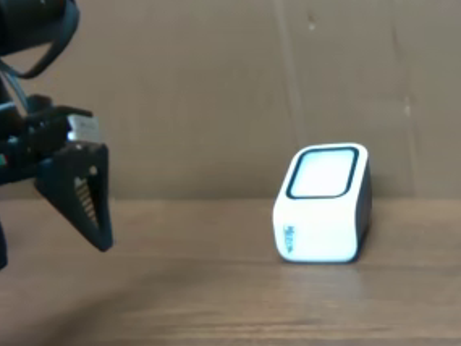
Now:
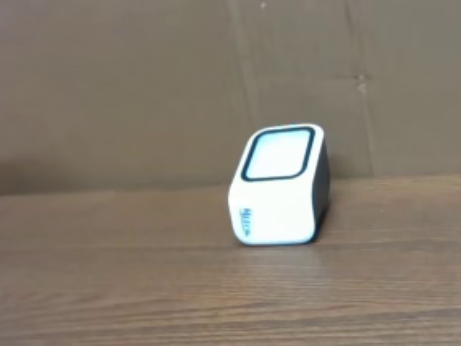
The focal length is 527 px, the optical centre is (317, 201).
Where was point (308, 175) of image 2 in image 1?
[351, 195]
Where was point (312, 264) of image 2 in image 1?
[354, 284]
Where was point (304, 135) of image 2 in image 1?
[349, 154]
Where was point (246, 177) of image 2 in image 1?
[291, 194]
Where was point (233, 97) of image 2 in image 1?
[279, 115]
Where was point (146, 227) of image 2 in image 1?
[191, 238]
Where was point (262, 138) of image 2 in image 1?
[307, 156]
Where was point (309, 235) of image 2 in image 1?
[351, 255]
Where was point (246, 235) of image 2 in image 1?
[289, 252]
